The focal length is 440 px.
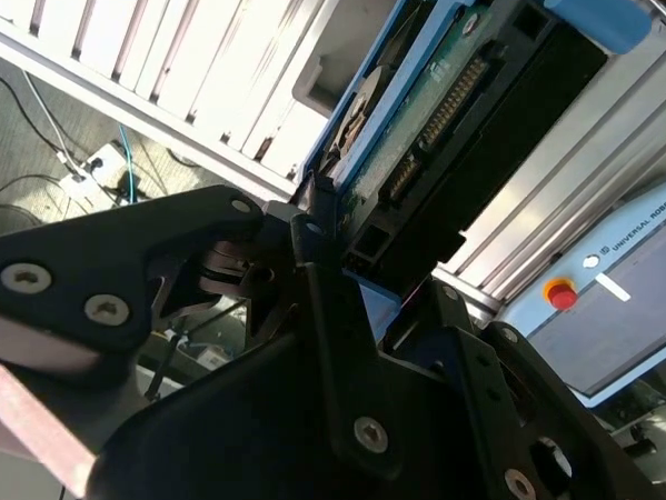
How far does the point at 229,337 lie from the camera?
1.696m

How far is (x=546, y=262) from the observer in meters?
0.543

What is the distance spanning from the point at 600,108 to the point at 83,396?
0.517 m

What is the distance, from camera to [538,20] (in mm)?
94

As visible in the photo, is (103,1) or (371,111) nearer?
(371,111)

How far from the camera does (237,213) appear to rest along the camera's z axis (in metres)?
0.106

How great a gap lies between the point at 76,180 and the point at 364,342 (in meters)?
1.538

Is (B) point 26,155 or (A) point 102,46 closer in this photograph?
(A) point 102,46

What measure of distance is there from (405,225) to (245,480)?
0.078 meters

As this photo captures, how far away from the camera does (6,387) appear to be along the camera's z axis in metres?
0.062

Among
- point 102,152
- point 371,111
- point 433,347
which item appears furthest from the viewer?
point 102,152

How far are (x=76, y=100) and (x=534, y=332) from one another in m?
1.346

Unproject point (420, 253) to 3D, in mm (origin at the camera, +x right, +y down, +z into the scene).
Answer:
(24, 1, 123)

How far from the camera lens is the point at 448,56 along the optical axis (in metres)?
0.117

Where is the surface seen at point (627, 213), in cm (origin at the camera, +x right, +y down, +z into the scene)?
(31.5, -3.9, 46.9)

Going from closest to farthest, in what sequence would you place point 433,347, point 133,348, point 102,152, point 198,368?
point 133,348 → point 433,347 → point 102,152 → point 198,368

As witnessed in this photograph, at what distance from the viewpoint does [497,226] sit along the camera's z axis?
1.700ft

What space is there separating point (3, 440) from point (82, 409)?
2.2 centimetres

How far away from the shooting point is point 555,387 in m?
0.107

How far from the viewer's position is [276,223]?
0.117 m

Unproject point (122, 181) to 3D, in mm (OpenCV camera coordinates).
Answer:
(-661, -215, 1376)

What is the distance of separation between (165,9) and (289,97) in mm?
138

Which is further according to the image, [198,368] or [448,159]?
[198,368]
